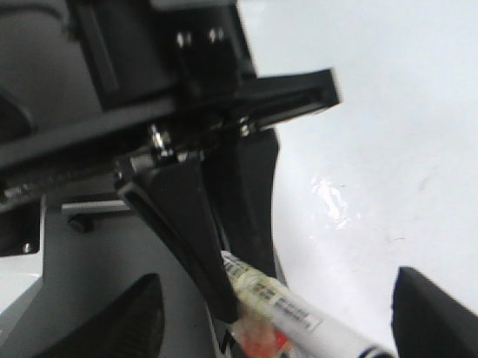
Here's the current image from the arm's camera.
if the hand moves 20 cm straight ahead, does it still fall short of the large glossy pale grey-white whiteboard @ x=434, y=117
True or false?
true

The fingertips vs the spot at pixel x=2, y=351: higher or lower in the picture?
higher

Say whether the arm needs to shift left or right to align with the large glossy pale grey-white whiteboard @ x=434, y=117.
right

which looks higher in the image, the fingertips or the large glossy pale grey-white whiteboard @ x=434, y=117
the large glossy pale grey-white whiteboard @ x=434, y=117

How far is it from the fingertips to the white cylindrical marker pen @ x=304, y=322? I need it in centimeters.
approx. 1.0 cm

